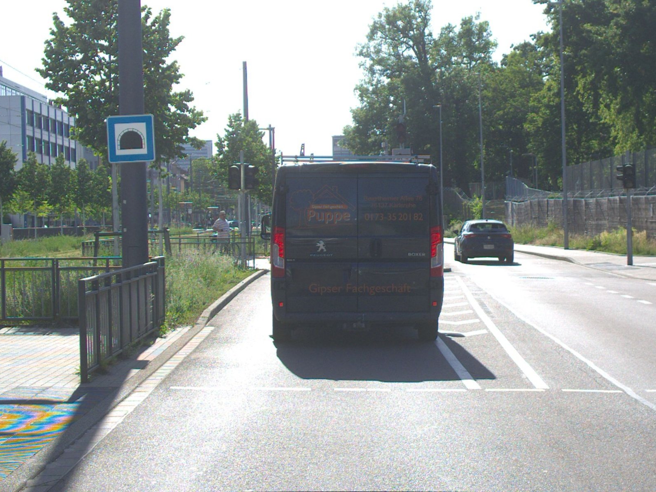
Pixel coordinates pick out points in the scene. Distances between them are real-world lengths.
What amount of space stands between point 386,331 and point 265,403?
4443 mm

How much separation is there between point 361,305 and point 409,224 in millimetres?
1055

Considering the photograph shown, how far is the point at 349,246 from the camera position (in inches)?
623

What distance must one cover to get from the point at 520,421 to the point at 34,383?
4.68m

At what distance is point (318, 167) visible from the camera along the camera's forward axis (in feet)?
60.1

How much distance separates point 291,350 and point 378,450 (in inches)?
266

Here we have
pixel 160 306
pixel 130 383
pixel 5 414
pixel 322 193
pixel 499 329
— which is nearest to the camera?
pixel 5 414

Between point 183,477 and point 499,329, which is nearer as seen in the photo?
point 183,477

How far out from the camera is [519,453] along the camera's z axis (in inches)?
366

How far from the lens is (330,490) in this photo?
8059mm

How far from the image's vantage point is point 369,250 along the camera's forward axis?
15789 mm

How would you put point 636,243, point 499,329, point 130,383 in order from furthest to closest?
1. point 636,243
2. point 499,329
3. point 130,383

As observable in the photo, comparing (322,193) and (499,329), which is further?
(499,329)

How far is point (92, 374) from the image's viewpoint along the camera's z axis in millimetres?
12735

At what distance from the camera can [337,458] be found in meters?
9.11

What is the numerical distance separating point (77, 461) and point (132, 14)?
791 inches

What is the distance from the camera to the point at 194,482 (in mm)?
8234

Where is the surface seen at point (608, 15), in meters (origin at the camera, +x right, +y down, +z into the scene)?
(14.19, -11.59, 70.91)

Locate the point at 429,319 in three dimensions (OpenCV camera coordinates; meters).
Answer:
(1.14, 0.82, 15.77)

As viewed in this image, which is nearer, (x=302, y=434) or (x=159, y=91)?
(x=302, y=434)

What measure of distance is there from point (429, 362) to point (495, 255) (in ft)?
101

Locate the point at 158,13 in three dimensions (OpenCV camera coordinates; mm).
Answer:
(-3392, -4625, 28127)

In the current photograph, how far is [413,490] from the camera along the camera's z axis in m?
8.18
